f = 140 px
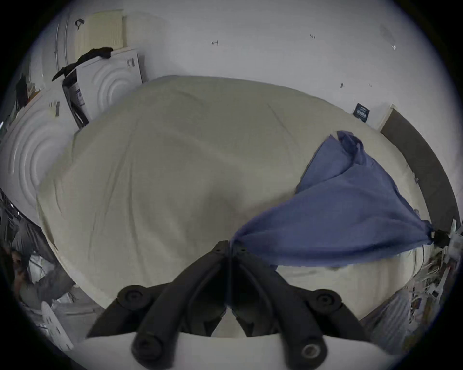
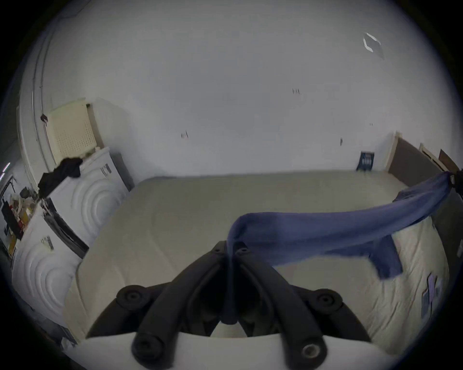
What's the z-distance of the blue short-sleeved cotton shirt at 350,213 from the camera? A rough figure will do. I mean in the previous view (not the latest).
186 mm
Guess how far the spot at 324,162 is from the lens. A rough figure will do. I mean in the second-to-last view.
272 mm
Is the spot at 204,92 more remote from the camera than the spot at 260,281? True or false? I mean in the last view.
True
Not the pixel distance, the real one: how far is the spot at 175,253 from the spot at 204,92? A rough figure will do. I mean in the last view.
750 mm
